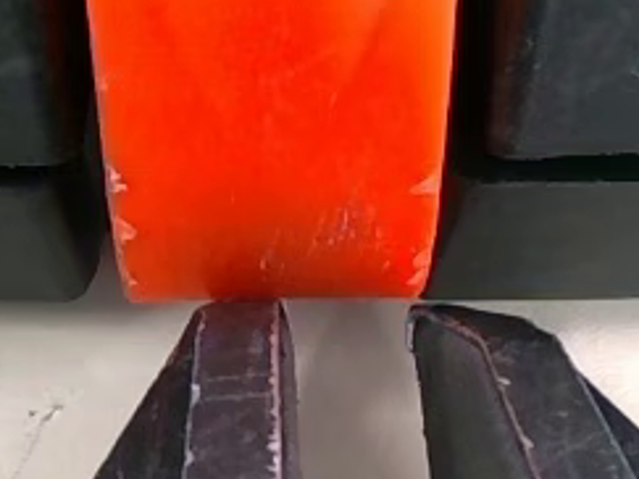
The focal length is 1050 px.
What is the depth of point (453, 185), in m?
0.09
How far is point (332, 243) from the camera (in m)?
0.09
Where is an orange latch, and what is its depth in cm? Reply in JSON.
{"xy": [266, 93], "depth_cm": 7.6}
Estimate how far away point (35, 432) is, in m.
0.11
